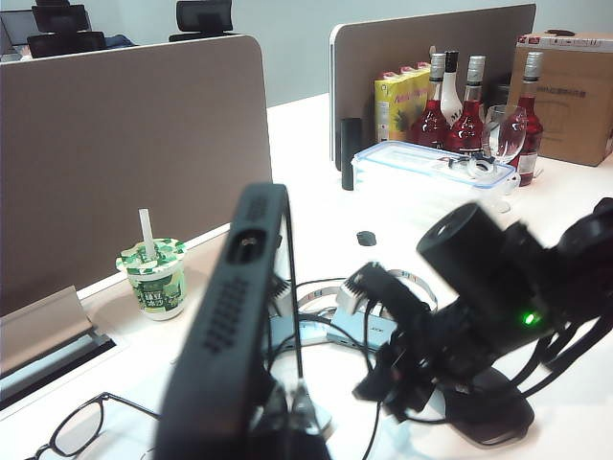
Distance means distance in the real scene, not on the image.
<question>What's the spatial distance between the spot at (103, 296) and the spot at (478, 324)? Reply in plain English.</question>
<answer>It's about 575 millimetres.</answer>
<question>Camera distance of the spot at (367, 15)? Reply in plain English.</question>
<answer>I'd estimate 2563 millimetres.</answer>
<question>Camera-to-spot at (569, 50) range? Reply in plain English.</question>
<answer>1031 millimetres.</answer>
